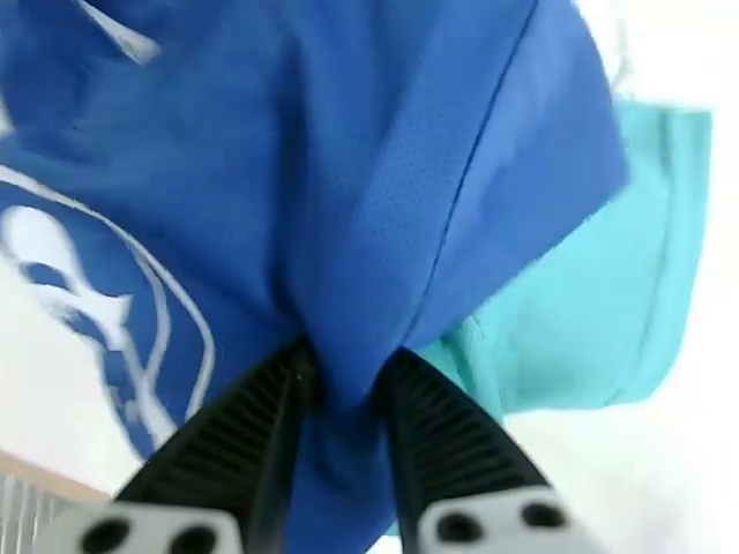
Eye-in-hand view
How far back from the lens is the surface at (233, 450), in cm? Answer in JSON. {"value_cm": 9.1}
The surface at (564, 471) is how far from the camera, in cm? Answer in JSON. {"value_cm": 21.4}
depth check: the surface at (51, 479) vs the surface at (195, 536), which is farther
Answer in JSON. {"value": "surface at (51, 479)"}
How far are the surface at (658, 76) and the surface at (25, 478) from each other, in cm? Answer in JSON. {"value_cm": 30.4}
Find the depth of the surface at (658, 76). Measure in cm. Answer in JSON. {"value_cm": 16.4}
